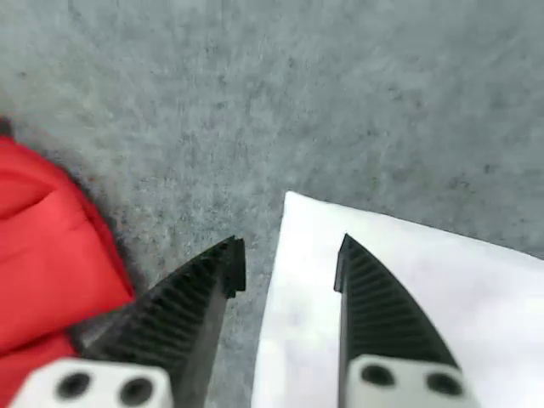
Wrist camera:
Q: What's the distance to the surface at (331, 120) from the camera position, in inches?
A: about 7.8 in
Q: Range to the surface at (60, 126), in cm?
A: about 18.6 cm
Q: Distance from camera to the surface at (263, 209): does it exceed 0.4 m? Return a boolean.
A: false
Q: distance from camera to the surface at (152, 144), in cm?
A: about 19.0 cm
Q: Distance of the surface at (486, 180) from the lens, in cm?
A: about 20.7 cm
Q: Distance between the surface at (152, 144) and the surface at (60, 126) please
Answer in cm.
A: about 4.4 cm
